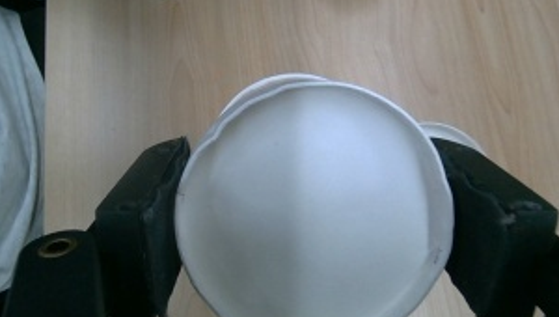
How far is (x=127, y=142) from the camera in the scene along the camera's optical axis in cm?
35.4

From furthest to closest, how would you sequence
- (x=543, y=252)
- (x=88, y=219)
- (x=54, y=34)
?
(x=54, y=34) → (x=88, y=219) → (x=543, y=252)

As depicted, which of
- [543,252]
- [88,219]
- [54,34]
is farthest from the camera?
[54,34]

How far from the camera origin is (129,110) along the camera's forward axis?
0.36 meters

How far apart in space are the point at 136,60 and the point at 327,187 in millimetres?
333

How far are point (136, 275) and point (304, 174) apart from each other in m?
0.04

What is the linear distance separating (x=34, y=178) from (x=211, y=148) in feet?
1.11

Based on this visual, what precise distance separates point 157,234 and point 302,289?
0.03 metres

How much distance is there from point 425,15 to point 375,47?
58mm

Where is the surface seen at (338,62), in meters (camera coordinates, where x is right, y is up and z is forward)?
(0.053, 0.087, 0.365)

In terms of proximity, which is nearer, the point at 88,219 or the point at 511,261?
the point at 511,261

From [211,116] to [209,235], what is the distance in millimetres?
285

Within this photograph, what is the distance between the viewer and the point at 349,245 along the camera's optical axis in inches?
3.18

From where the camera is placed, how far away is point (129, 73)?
365mm

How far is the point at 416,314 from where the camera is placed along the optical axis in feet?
1.08

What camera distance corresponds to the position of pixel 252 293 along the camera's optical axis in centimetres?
8.1

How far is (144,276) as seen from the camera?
0.232 feet

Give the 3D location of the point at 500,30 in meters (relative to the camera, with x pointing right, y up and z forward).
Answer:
(0.202, 0.117, 0.369)

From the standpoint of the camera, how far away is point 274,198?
80 mm

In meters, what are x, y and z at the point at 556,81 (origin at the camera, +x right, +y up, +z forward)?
(0.246, 0.069, 0.360)

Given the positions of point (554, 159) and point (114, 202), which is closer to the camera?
point (114, 202)

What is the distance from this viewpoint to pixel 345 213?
0.265 feet

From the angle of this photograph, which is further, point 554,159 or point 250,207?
point 554,159
